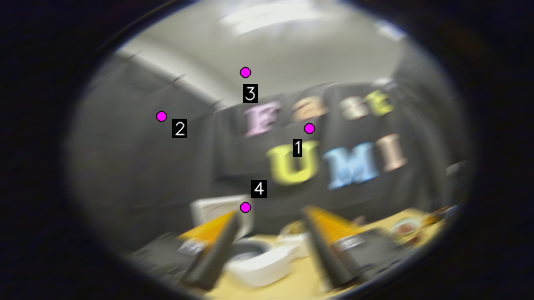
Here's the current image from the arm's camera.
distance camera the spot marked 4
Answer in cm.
57.6
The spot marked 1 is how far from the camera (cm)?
103.4
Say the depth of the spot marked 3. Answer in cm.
236.3
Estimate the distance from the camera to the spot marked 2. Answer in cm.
73.9
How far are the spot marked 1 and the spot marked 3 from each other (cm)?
233.8
